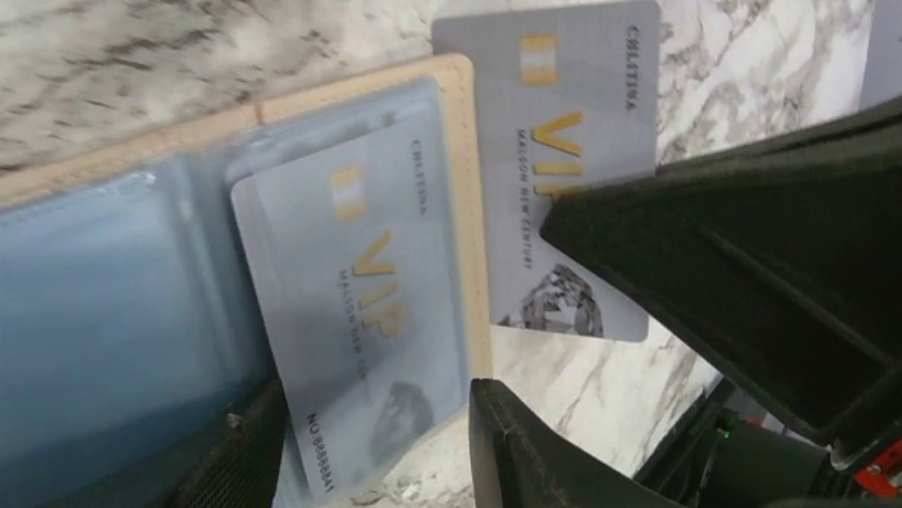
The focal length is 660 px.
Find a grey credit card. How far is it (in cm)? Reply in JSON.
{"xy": [566, 61], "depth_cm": 15.2}
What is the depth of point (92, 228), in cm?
10.9
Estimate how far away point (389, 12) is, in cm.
15.2
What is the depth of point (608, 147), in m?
0.16
